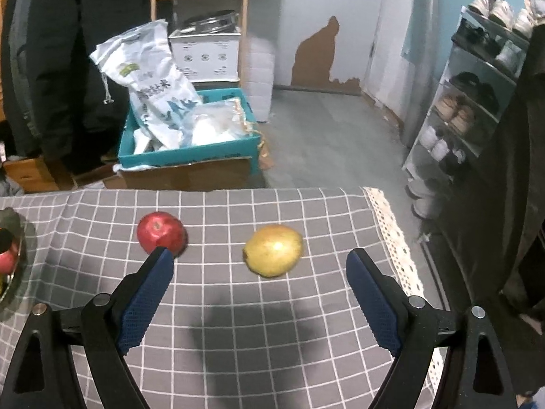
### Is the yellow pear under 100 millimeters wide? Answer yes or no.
Yes.

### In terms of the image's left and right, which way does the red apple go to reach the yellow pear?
right

